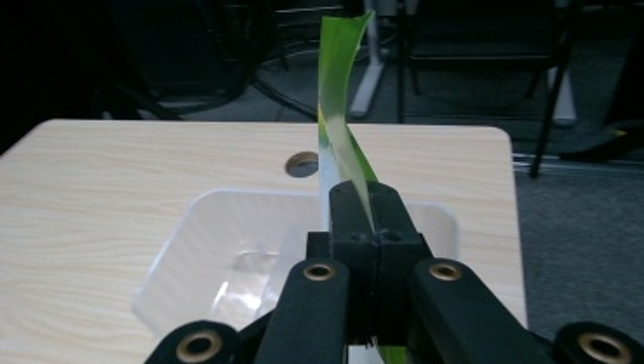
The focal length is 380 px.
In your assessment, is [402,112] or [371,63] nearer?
[402,112]

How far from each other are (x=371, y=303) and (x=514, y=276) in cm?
30.9

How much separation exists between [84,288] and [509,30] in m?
1.10

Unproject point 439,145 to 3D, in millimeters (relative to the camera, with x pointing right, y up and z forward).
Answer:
(147, 46, 472)

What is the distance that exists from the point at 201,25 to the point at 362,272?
1727 mm

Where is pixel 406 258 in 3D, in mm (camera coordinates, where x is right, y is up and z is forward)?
(18, -16, 78)

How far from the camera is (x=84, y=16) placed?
1.41 m

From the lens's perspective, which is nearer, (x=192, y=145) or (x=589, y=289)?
(x=192, y=145)

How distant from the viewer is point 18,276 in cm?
45.3

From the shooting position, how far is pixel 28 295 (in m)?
0.43

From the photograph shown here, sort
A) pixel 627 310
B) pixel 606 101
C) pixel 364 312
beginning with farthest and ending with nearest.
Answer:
1. pixel 606 101
2. pixel 627 310
3. pixel 364 312

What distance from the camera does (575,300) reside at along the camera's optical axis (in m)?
0.92

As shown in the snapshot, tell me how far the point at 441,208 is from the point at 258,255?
0.20 metres

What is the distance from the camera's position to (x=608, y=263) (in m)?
0.96

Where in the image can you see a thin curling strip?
[342, 110]

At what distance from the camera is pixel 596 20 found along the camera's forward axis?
1751 mm

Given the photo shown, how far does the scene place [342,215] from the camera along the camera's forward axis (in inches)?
3.57

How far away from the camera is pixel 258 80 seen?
1.91m
